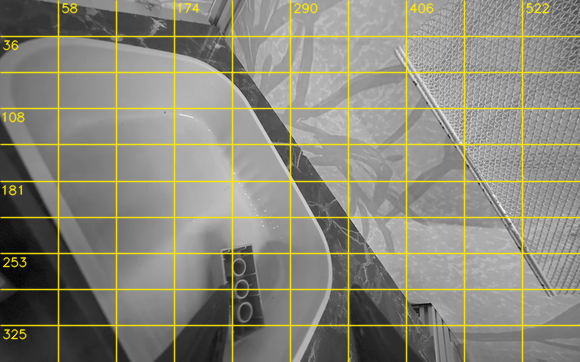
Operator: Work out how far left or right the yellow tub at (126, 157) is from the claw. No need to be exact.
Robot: 0.14 m to the left
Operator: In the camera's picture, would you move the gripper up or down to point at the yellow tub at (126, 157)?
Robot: up
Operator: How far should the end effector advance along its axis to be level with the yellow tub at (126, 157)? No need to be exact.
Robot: 0.11 m
